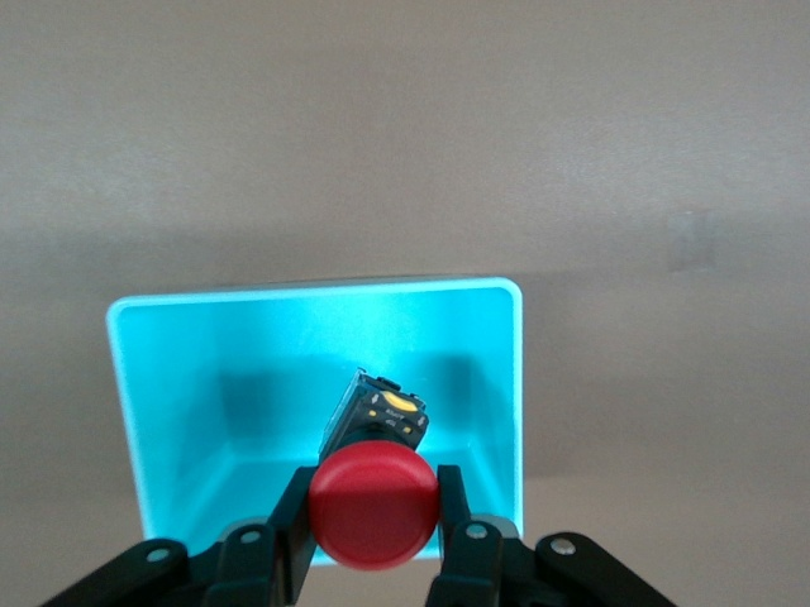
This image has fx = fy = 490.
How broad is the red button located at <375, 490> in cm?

3.5 centimeters

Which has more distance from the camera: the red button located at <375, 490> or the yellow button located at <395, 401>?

The yellow button

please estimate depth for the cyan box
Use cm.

24.0 centimeters

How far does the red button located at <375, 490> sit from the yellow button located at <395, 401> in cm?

4.4 centimeters

